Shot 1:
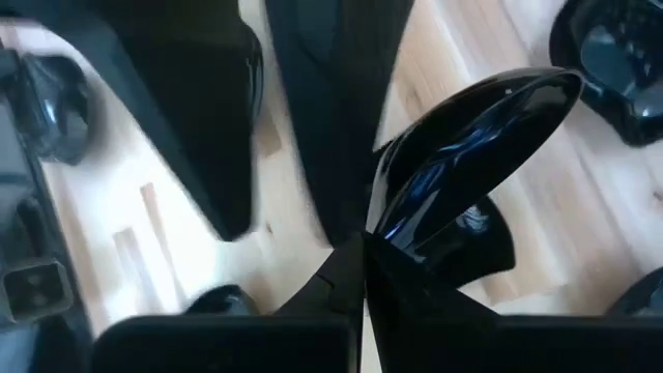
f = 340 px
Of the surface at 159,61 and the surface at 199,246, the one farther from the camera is the surface at 199,246.
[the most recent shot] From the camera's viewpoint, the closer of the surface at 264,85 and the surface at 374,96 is the surface at 374,96.
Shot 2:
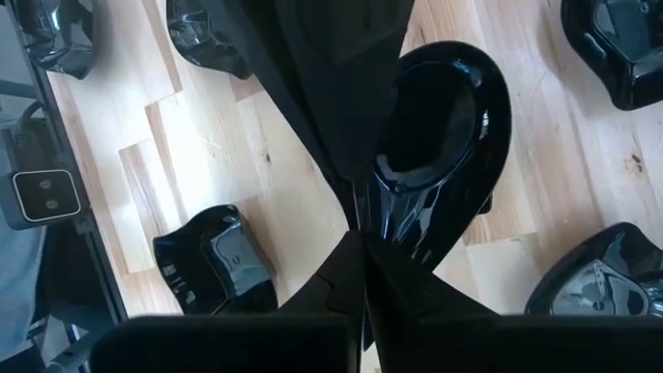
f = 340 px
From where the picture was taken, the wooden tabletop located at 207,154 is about 27.1 centimeters away.
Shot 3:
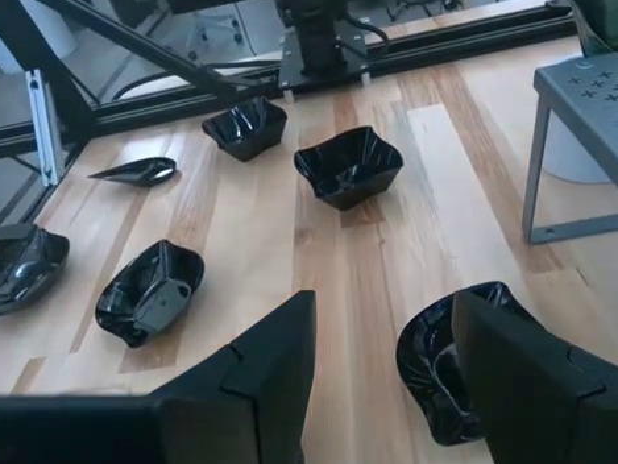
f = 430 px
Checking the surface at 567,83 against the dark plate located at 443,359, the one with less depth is the surface at 567,83.
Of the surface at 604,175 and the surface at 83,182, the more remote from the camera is the surface at 83,182.
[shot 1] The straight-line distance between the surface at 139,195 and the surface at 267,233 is 11.8 centimeters.
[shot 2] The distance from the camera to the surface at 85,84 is 29.8 centimeters.
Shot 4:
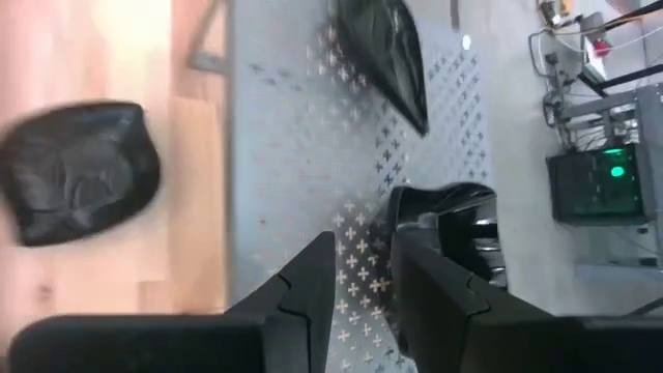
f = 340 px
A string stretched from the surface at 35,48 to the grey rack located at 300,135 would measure 20.7 centimeters.
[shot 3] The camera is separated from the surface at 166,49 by 56.9 centimeters.
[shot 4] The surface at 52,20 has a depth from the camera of 23.8 centimeters.
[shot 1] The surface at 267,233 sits 24.2 centimeters from the camera.
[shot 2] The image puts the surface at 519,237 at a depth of 21.2 centimeters.
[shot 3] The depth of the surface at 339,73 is 57.4 centimeters.
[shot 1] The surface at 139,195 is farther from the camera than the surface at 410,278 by 20.1 centimeters.
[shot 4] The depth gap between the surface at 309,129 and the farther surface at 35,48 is 4.7 centimeters.
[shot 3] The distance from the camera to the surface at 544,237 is 31.7 centimeters.
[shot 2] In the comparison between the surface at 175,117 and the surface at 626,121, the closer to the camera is the surface at 626,121.
